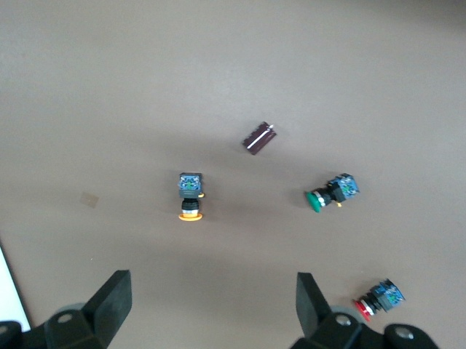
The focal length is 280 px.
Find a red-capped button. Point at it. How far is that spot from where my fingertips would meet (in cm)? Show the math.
Where the fingertips would meet: pixel (216, 278), depth ≈ 16.4 cm
Red-capped button: pixel (378, 298), depth ≈ 49.1 cm
Ahead = object depth - fingertip depth = 49.1 - 16.4 = 32.7 cm
Right of the fingertips ≈ 26.4 cm
Down from the fingertips ≈ 15.7 cm
Distance = sqrt(ahead^2 + right^2 + down^2) = sqrt(32.7^2 + 26.4^2 + 15.7^2) = 44.9 cm
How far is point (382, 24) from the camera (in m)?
0.431
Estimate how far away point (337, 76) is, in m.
0.448
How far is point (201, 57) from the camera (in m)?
0.449
